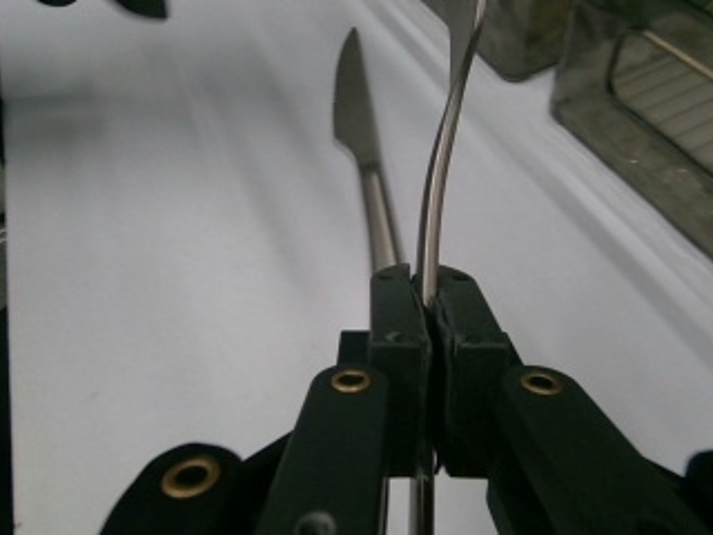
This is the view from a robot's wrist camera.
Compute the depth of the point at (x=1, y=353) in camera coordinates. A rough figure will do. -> 11in
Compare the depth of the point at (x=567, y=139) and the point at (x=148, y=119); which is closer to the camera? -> The point at (x=567, y=139)
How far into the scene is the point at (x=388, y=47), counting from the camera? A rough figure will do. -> 11in
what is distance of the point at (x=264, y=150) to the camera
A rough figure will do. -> 10in
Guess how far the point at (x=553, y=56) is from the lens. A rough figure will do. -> 9in
